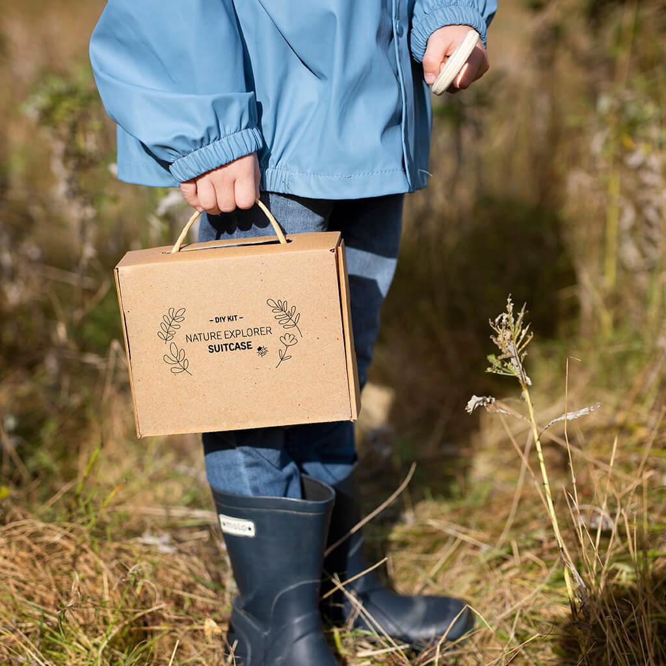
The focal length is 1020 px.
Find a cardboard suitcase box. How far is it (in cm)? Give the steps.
Position in the image: (239, 333)
Edge pixels: (125, 337), (350, 328)
Span in pixels = √((350 − 125)² + (337 − 328)²) = 225 px
True span ≈ 21.0 cm
Depth = focal length × true span ÷ span in pixels = 1020 × 21.0 ÷ 225 = 95.2 cm
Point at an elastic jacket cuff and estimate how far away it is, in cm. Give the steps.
Position in the image: (216, 154)
Edge pixels: (171, 173), (260, 134)
Span in pixels = √((260 − 171)² + (173 − 134)²) = 97 px
True span ≈ 8.8 cm
Depth = focal length × true span ÷ span in pixels = 1020 × 8.8 ÷ 97 = 92.5 cm
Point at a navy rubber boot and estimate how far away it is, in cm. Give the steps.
Position in the image: (376, 595)
Edge pixels: (329, 531), (433, 640)
Span in pixels = √((433 − 329)² + (640 − 531)²) = 151 px
True span ≈ 17.8 cm
Depth = focal length × true span ÷ span in pixels = 1020 × 17.8 ÷ 151 = 120.2 cm
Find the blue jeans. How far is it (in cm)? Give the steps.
Position in the image: (367, 291)
Edge pixels: (271, 496), (345, 200)
Span in pixels = √((345 − 271)² + (496 − 200)²) = 305 px
True span ≈ 33.1 cm
Depth = focal length × true span ÷ span in pixels = 1020 × 33.1 ÷ 305 = 110.7 cm
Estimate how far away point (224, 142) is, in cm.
91.5
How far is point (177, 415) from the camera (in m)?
0.968
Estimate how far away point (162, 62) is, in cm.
91.3
